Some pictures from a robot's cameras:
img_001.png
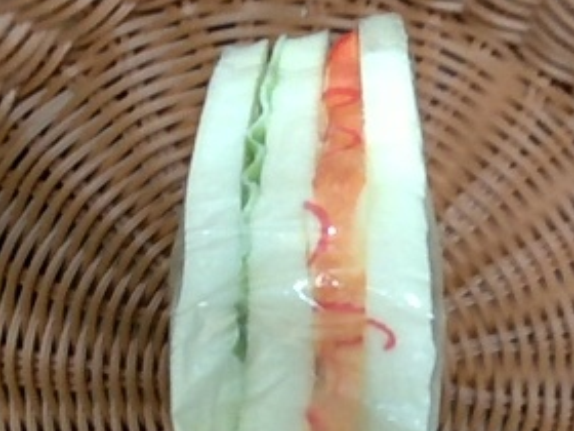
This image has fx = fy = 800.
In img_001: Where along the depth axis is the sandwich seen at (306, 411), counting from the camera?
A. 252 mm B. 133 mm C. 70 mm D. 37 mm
B.

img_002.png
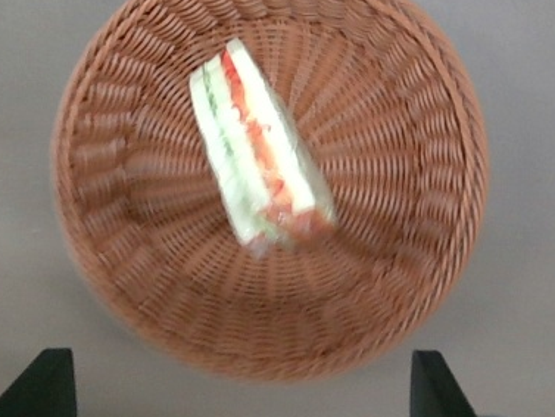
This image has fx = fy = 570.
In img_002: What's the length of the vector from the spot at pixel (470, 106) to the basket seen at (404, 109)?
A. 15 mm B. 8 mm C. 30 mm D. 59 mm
D.

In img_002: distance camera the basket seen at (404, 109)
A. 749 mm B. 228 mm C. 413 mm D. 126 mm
C.

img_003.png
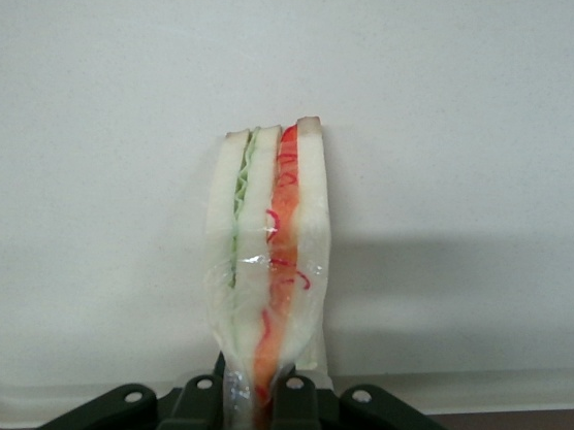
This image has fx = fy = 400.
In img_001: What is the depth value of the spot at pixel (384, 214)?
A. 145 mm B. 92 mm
A.

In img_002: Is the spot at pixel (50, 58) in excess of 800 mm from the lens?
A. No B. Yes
A.

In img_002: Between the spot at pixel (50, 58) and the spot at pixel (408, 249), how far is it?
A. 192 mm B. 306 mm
B.

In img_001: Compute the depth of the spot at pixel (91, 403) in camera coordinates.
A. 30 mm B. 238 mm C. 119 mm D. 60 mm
B.

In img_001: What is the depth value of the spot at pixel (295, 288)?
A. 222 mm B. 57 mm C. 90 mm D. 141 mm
D.

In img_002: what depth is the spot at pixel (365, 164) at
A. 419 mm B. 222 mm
A.

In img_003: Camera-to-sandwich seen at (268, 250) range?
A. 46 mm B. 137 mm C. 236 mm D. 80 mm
B.

